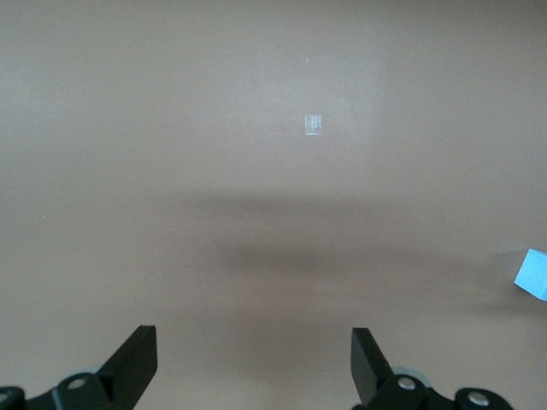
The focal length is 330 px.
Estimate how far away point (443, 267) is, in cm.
53.5
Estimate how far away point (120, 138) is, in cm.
52.0
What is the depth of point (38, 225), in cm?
56.0
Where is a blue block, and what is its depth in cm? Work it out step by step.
Location: (531, 279)
Edge pixels: (530, 249), (530, 292)
Apparent size = 292 − 249 = 43 px
Actual size ≈ 6.7 cm
Depth = focal length × actual size / apparent size = 330 × 6.7 / 43 = 51.4 cm
